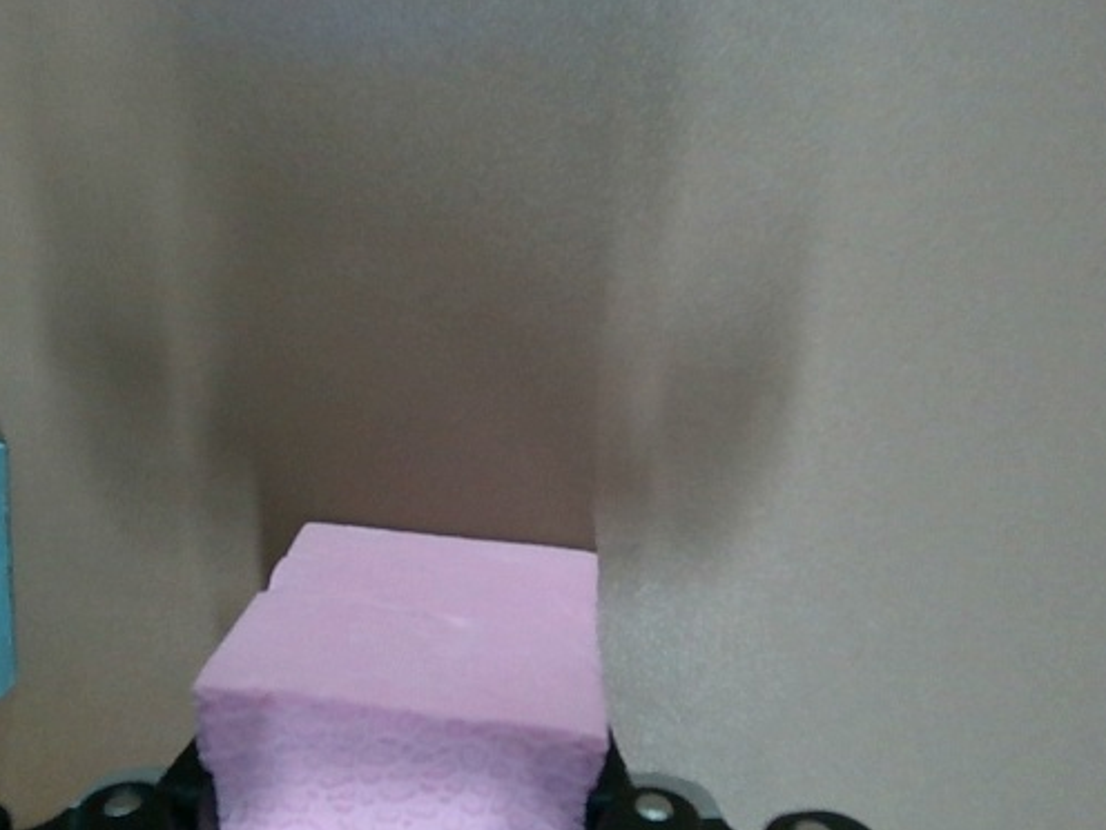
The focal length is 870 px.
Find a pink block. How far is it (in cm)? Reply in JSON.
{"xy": [400, 699], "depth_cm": 11.8}
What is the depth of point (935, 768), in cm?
17.7
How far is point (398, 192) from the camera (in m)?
0.160
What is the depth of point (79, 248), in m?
0.169
